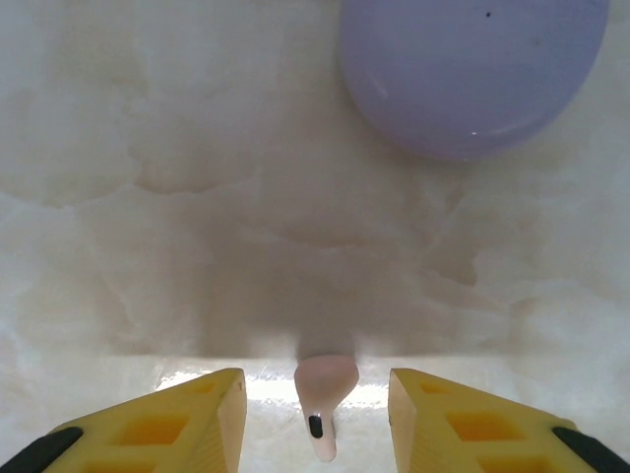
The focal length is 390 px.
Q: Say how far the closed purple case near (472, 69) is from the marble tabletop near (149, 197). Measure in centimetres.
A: Around 7.6 cm.
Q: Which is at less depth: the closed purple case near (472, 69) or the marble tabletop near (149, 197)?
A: The closed purple case.
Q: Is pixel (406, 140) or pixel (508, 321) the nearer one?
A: Pixel (406, 140).
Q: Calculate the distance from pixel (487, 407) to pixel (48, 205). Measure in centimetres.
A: Around 10.7 cm.
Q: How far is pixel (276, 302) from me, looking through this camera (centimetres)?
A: Around 10.0 cm.
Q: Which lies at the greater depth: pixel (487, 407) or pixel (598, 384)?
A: Pixel (598, 384).
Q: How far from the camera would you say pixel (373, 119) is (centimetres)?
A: Around 7.8 cm.
